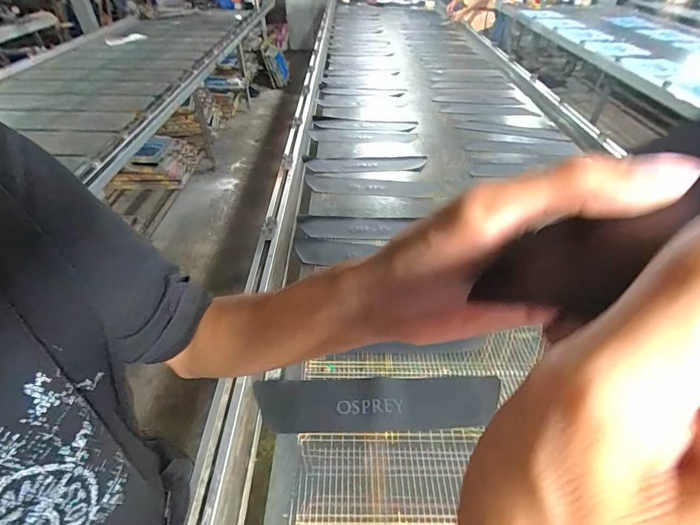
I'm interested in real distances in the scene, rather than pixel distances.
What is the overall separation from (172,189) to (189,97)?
72.1 cm

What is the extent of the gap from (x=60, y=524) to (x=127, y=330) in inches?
5.58

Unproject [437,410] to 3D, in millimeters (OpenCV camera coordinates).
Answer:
(167, 281, 690)

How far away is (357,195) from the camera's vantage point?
1210 millimetres

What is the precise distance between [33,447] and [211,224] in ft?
7.309

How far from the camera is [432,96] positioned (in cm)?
193.2

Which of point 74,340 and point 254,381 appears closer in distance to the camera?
point 74,340

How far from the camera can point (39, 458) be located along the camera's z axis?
0.238m

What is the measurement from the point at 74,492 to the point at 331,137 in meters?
1.427

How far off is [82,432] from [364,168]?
116.9 centimetres

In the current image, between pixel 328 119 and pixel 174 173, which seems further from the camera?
pixel 174 173

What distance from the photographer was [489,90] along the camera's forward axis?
2174 mm

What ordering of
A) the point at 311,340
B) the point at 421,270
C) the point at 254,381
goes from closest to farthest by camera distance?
1. the point at 421,270
2. the point at 311,340
3. the point at 254,381

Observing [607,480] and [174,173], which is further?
[174,173]

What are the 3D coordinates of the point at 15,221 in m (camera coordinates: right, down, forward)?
(-0.204, -0.025, 0.220)

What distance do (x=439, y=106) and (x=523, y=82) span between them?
0.846m

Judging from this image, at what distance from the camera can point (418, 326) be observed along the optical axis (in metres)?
0.180

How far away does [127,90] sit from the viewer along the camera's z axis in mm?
2127

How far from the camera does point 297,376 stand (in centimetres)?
74.4

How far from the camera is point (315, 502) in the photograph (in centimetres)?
57.5

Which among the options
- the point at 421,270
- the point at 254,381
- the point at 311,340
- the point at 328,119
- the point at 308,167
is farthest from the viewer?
the point at 328,119

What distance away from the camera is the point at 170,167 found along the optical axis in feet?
7.080

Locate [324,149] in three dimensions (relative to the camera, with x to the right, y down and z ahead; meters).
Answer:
(-0.107, -0.470, 1.501)
